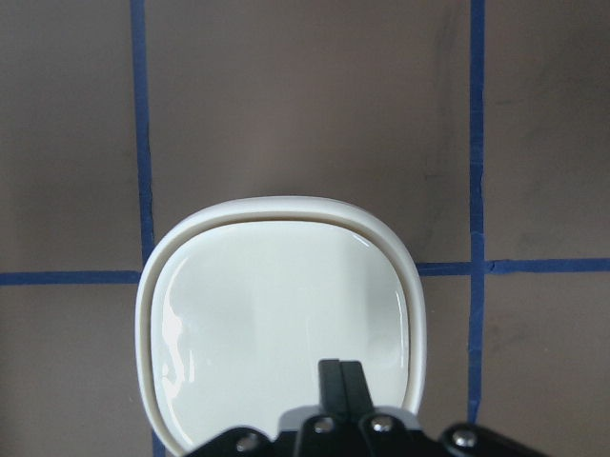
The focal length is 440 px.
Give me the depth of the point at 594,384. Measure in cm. About 32.9 centimetres from the camera.
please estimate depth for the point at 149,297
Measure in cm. Somewhere near 20.0 centimetres.
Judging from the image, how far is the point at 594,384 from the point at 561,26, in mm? It comes to 262 millimetres.
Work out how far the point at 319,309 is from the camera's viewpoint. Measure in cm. The point at 319,309 sits about 19.6 centimetres away.
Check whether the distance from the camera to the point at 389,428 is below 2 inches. nope
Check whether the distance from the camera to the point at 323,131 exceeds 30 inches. nope
